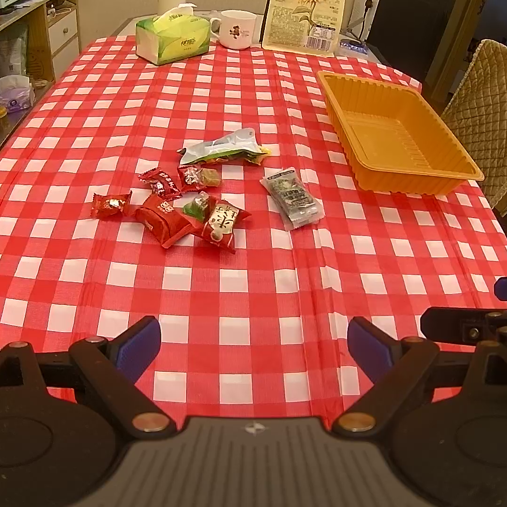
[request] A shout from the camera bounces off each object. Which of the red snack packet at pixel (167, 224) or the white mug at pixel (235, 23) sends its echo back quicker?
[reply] The red snack packet
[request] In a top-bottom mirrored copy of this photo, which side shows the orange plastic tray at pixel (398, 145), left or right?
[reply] Right
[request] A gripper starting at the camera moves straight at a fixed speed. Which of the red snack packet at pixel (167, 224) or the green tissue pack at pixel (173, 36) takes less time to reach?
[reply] The red snack packet
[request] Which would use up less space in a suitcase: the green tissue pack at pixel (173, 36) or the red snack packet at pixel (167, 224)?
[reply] The red snack packet
